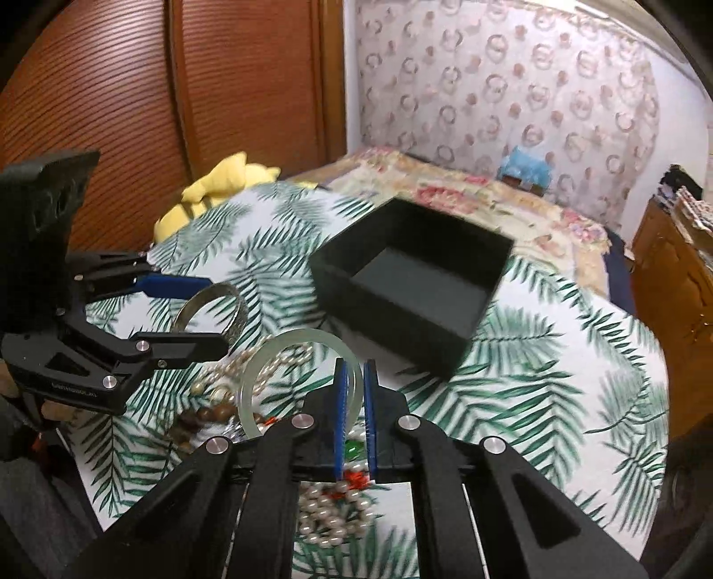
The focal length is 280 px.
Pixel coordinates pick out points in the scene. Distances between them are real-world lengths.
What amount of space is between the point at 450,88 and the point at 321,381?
2112 mm

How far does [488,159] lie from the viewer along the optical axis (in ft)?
5.381

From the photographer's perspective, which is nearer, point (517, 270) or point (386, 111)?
point (517, 270)

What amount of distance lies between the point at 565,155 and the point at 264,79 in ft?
6.085

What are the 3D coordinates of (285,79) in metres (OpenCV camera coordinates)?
(-0.303, -0.969, 0.880)

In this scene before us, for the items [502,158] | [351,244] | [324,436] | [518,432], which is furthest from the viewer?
[502,158]

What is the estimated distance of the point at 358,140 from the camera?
2133 mm

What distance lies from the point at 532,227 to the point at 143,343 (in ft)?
3.830

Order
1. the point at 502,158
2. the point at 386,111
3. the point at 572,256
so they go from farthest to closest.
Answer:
1. the point at 386,111
2. the point at 502,158
3. the point at 572,256

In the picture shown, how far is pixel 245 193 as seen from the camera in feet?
1.416

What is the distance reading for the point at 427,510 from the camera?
0.154 ft

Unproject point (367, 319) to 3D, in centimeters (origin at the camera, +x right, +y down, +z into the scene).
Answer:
(0.9, 1.3, 19.6)

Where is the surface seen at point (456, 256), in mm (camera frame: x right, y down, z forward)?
(98, -42, 251)

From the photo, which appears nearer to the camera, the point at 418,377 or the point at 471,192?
the point at 418,377

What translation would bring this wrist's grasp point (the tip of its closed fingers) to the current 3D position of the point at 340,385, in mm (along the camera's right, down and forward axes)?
(-7, -4, -29)

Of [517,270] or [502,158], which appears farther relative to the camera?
[502,158]

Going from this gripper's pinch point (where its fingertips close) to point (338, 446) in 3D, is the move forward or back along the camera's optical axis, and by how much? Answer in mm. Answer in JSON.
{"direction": "back", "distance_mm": 56}

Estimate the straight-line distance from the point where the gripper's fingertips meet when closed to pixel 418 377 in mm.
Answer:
78

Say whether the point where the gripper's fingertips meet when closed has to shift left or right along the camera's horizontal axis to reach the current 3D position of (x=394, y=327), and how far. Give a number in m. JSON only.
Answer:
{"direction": "right", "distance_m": 0.025}

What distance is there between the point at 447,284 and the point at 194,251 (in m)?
0.313

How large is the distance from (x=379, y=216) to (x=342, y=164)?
1.127 m

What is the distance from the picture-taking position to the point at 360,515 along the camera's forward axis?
0.407ft

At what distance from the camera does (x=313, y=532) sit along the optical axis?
11.6cm

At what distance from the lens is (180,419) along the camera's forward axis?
0.159 m

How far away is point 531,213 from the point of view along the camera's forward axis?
0.966 meters

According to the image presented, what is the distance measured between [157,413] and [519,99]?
2.178 metres

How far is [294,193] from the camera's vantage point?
41.2 cm
